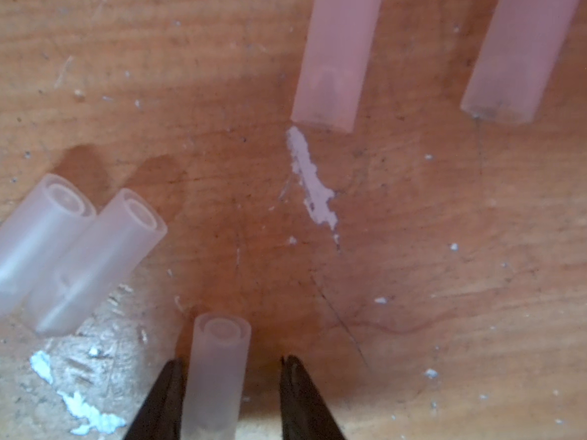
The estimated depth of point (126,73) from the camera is 3.0 in.
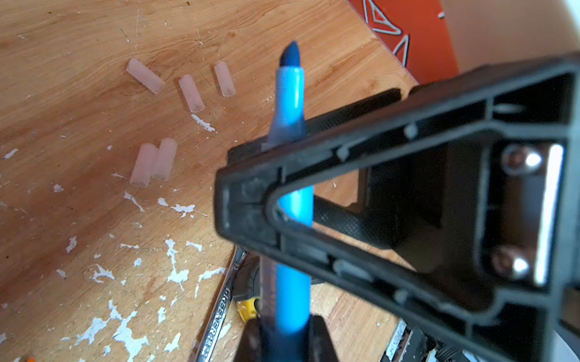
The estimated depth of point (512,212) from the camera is 2.9 in.
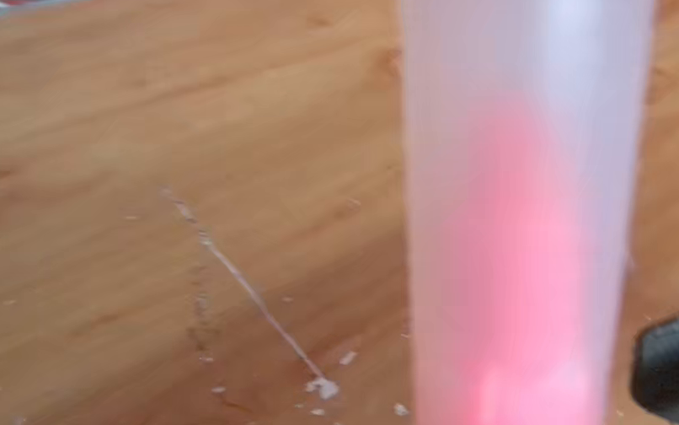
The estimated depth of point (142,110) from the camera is 18.0 in.
